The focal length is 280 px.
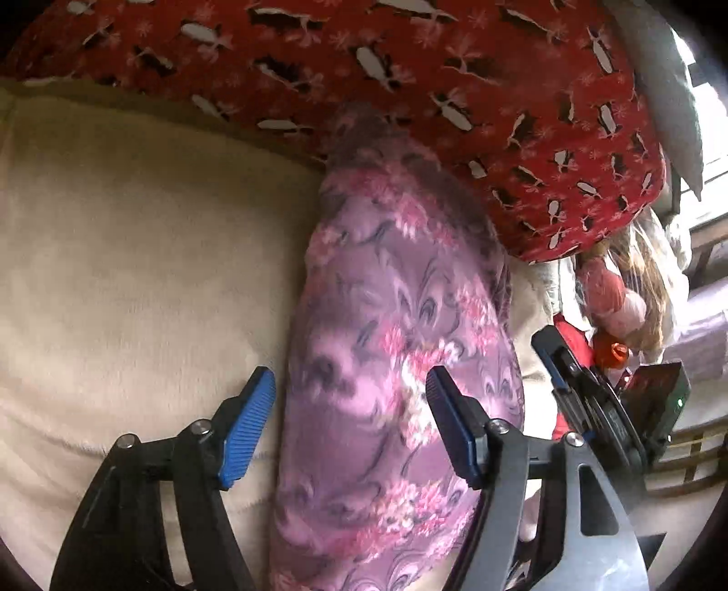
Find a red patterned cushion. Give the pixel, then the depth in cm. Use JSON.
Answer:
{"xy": [410, 82], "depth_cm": 18.7}

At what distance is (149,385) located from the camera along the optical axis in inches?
3.79

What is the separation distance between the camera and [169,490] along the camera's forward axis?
0.09 metres

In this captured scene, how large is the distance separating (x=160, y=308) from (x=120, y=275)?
0.03 metres

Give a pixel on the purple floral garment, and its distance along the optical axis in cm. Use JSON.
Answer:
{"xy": [391, 346], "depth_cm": 12.0}

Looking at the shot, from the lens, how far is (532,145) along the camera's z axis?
8.70 inches

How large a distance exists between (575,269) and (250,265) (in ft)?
2.48

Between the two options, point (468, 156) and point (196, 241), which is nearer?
point (196, 241)

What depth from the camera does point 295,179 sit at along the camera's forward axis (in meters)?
0.17

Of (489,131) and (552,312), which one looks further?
(552,312)

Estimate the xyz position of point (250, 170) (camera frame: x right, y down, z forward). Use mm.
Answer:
(-65, -78, 149)

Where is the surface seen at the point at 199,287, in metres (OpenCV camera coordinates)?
(-0.076, -0.005, 0.120)

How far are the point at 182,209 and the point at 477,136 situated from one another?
0.27 meters

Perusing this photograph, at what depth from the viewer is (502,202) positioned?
314mm

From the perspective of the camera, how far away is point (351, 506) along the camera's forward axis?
0.10m

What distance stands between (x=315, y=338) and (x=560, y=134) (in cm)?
30.7

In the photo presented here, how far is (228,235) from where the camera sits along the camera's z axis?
0.13m

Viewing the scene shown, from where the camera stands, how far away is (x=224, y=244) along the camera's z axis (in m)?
0.13

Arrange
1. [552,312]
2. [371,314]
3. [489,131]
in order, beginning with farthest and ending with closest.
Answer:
[552,312], [489,131], [371,314]
